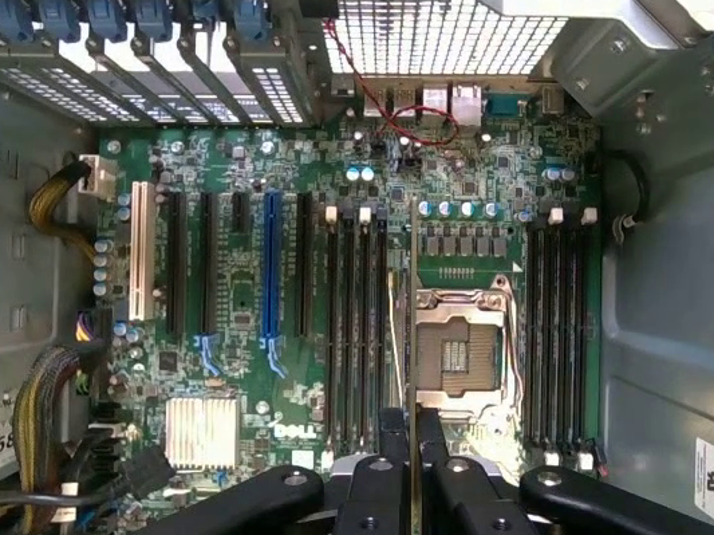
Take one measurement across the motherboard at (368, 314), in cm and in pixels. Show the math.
Physical size ≈ 30.7 cm
Edges: (109, 329), (598, 301)
Size in pixels = √((598 − 109)² + (329 − 301)²) = 490 px
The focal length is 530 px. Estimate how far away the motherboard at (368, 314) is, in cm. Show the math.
Distance = focal length × physical size ÷ size in pixels = 530 × 30.7 ÷ 490 = 33.2 cm
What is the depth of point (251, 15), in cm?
21.4
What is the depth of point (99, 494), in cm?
26.8
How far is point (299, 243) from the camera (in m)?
0.327
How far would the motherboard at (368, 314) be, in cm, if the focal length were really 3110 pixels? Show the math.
Distance = focal length × physical size ÷ size in pixels = 3110 × 30.7 ÷ 490 = 194.9 cm
